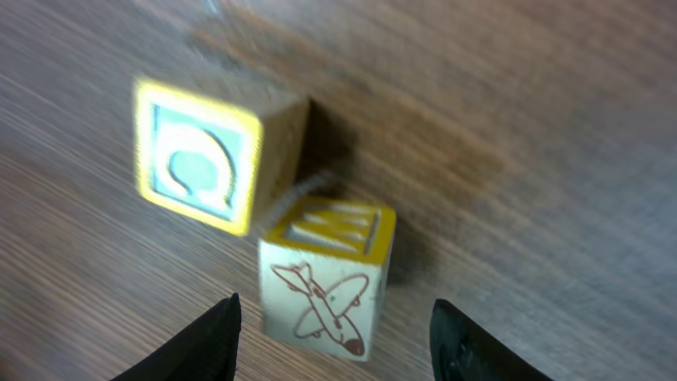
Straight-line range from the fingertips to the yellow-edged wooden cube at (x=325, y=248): 0.027 m.
